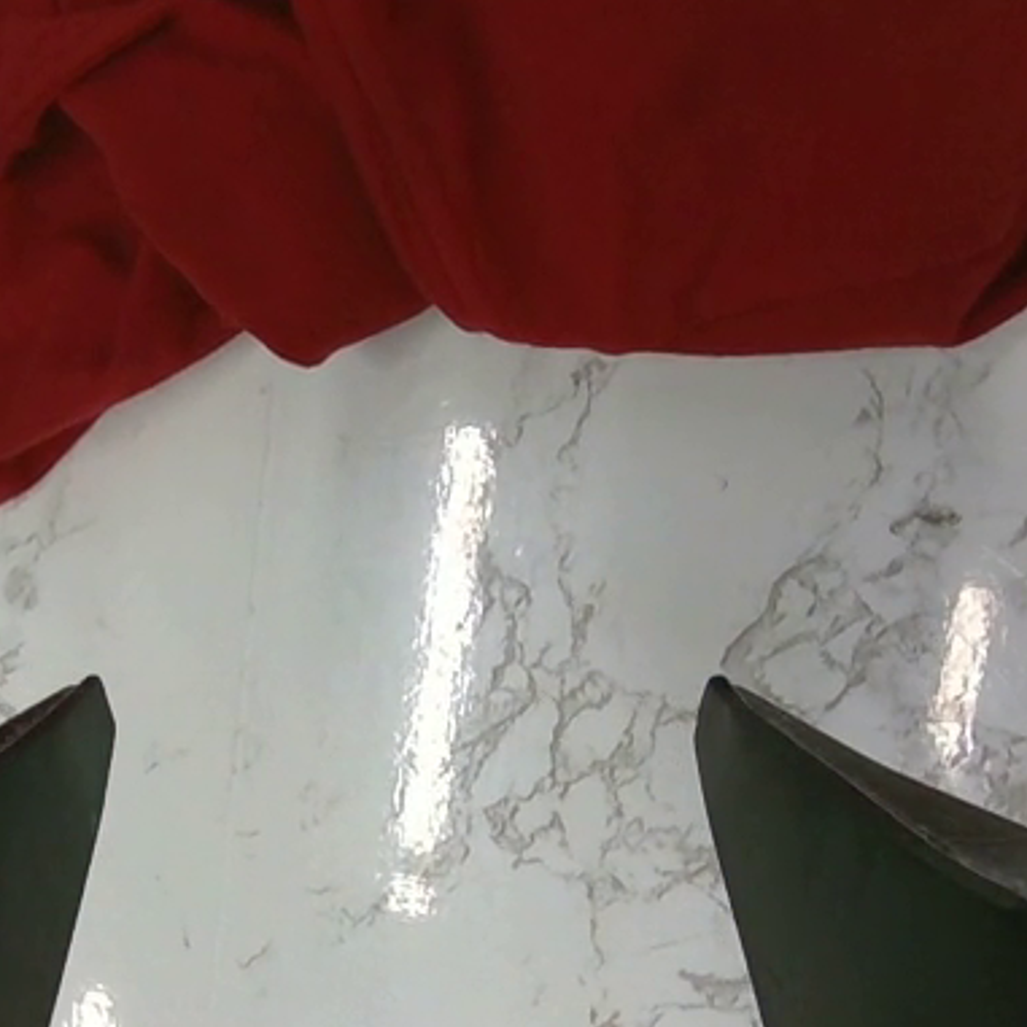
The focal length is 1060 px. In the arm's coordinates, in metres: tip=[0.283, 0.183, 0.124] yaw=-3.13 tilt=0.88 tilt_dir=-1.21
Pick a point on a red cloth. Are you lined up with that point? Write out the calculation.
Red cloth: pixel (672, 184)
Going straight down, the gripper lands at: (583, 627)
Gap right in the image ≈ 0.027 m
Gap up in the image ≈ 0.092 m
Image right, in the arm's axes = (cos(yaw), sin(yaw)) = (cos(-3.13), sin(-3.13)) = (-1.000, -0.012)
Image up, in the arm's axes = (-sin(yaw), cos(yaw)) = (0.012, -1.000)
Move = gap right · image right + gap up · image up = 0.027 · (-1.000, -0.012) + 0.092 · (0.012, -1.000) = (-0.026, -0.092) m
Goal = tip + move = (0.283, 0.183) + (-0.026, -0.092) = (0.257, 0.091) m
Length of the move = √((-0.026)² + (-0.092)²) = 0.096 m
Lined up (within 0.02 m)? 0.096 ≥ 0.02, so no
